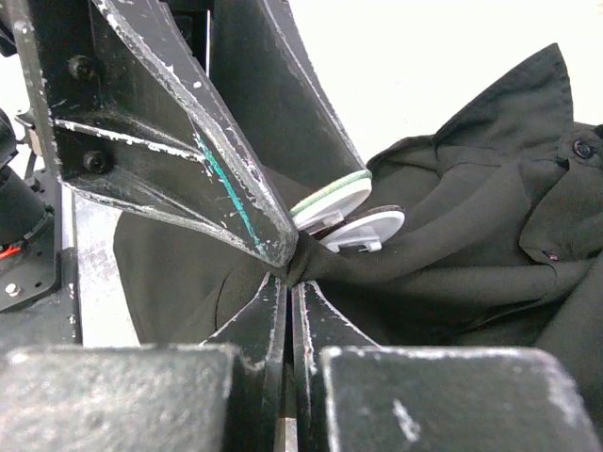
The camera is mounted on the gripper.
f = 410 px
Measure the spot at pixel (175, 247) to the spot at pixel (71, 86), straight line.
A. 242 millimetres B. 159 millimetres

A.

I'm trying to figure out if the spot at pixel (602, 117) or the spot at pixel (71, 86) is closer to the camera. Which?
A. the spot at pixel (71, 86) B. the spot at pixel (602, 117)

A.

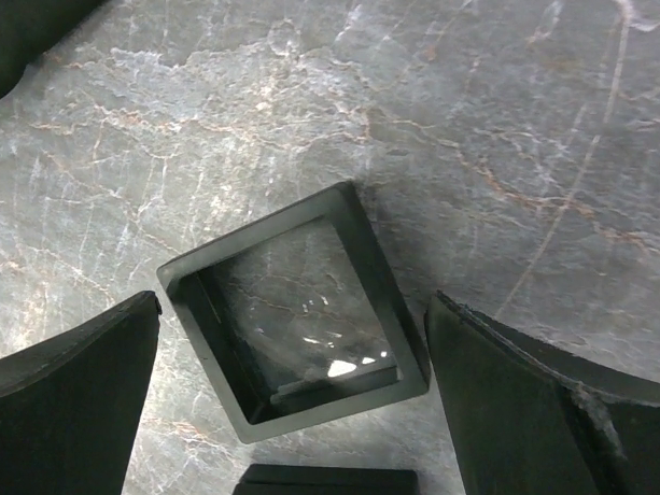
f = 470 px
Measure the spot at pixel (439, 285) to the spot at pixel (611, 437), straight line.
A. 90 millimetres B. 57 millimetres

A.

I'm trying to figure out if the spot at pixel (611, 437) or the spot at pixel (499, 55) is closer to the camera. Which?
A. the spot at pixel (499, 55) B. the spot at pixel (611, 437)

B.

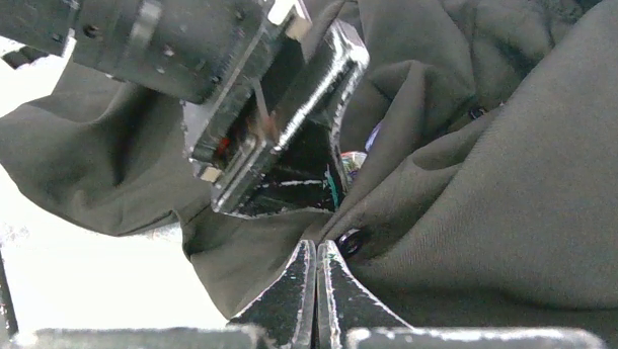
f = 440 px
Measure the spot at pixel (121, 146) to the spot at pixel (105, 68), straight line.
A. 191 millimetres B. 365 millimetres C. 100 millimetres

A.

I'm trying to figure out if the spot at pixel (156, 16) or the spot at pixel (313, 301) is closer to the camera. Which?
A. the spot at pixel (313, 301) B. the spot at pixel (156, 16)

A.

